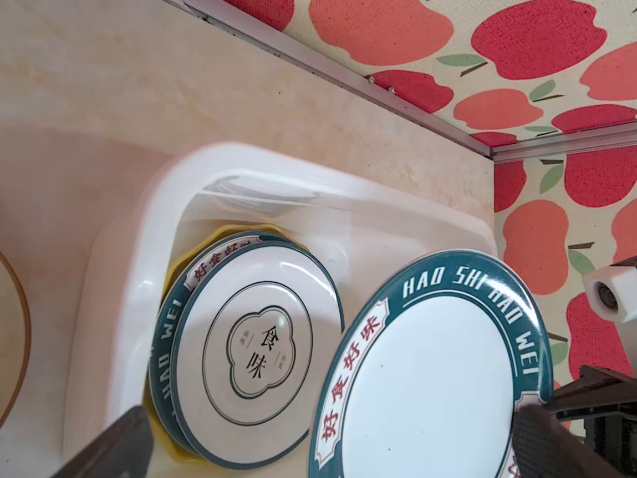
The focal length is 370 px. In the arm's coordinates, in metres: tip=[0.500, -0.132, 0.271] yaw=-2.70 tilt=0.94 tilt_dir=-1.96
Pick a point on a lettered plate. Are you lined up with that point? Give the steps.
Lettered plate: at (259, 326)
Going straight down, the gripper lands at: (87, 311)
Offset right in the picture ≈ 0.117 m
Offset up in the picture ≈ -0.019 m
Picture right, in the arm's axes = (cos(yaw), sin(yaw)) = (cos(-2.70), sin(-2.70)) = (-0.904, -0.427)
Picture up, in the arm's axes = (-sin(yaw), cos(yaw)) = (0.427, -0.904)
Move = offset right × picture right + offset up × picture up = 0.117 × (-0.904, -0.427) + (-0.019) × (0.427, -0.904) = (-0.114, -0.033) m
Target = tip + move = (0.500, -0.132) + (-0.114, -0.033) = (0.386, -0.165) m
Distance to move = √((-0.114)² + (-0.033)²) = 0.119 m
Lined up (within 0.02 m)? 0.119 ≥ 0.02, so no
